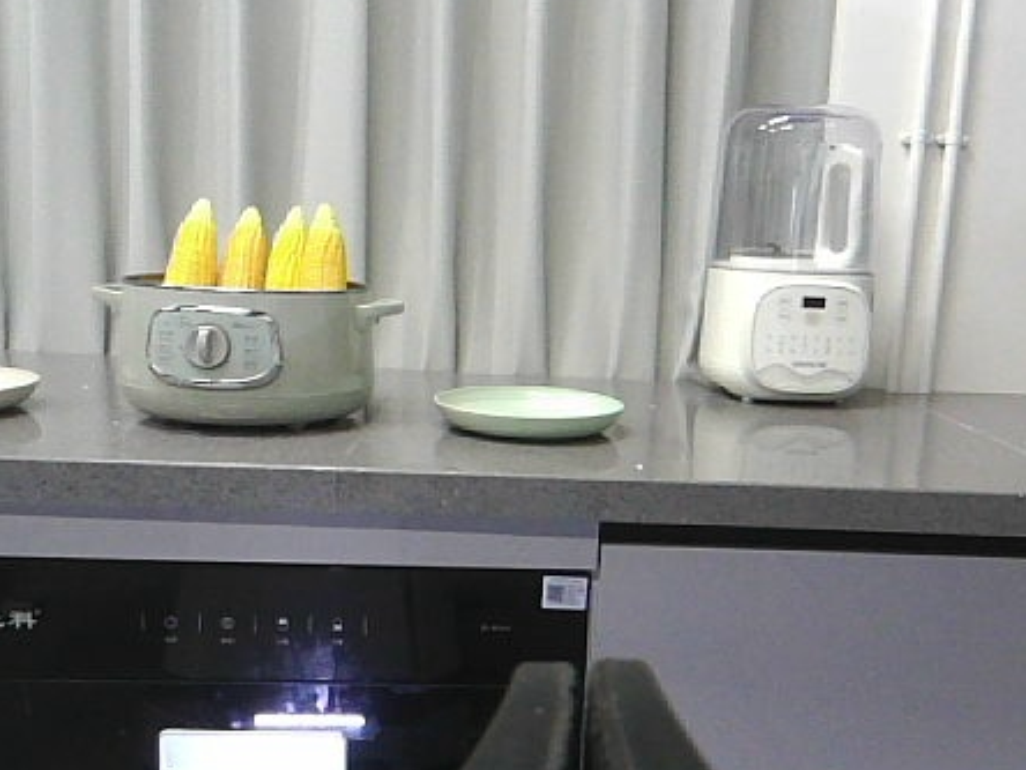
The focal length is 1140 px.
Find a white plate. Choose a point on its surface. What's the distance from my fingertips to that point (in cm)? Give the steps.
Where the fingertips would meet: at (586, 744), depth ≈ 12.0 cm
White plate: at (548, 417), depth ≈ 108.0 cm
Forward = object depth - fingertip depth = 108.0 - 12.0 = 96.0 cm
Right of the fingertips ≈ -3.5 cm
Down from the fingertips ≈ -7.1 cm
Distance = sqrt(forward^2 + right^2 + down^2) = sqrt(96.0^2 + (-3.5)^2 + (-7.1)^2) = 96.3 cm
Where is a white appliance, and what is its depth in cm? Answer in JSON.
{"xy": [789, 283], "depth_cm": 130.4}
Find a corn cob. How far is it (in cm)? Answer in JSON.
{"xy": [195, 253], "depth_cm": 113.9}
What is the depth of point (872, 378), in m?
1.503
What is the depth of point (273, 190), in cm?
147.2
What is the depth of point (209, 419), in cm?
104.8
